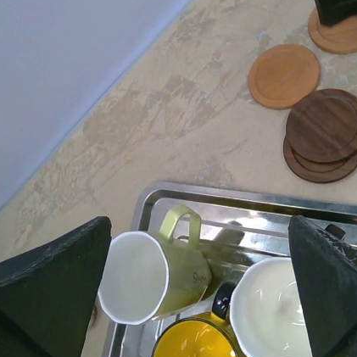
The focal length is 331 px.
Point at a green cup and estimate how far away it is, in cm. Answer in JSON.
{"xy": [153, 274], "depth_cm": 32.0}
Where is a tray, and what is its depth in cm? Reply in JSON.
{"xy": [280, 207], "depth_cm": 37.8}
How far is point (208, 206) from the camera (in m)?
0.413
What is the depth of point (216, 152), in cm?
43.0
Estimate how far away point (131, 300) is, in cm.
31.3
